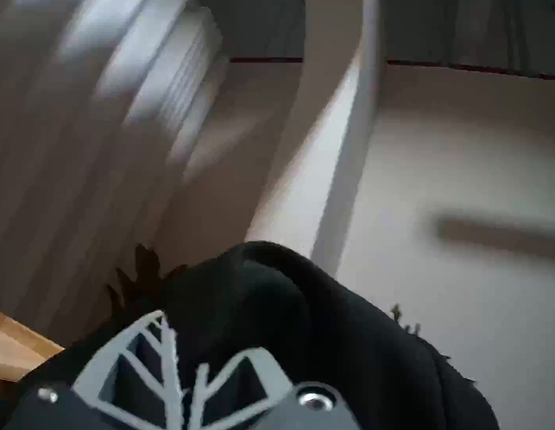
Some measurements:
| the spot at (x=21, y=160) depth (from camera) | 1.12 m |
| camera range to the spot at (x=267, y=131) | 2.30 m |
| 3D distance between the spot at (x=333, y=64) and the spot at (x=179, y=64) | 0.86 m |
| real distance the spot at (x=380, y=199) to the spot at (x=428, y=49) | 1.27 m |
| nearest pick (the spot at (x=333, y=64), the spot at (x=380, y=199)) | The spot at (x=333, y=64) |
